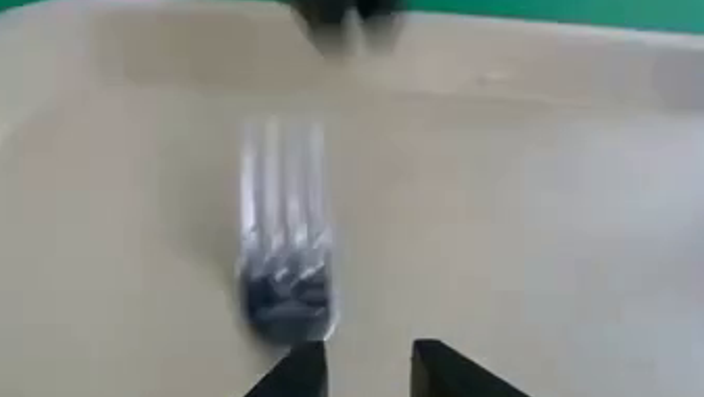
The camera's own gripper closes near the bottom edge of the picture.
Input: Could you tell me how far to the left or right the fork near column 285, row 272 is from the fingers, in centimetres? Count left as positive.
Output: 2
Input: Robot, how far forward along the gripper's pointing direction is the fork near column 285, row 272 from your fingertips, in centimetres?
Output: 8
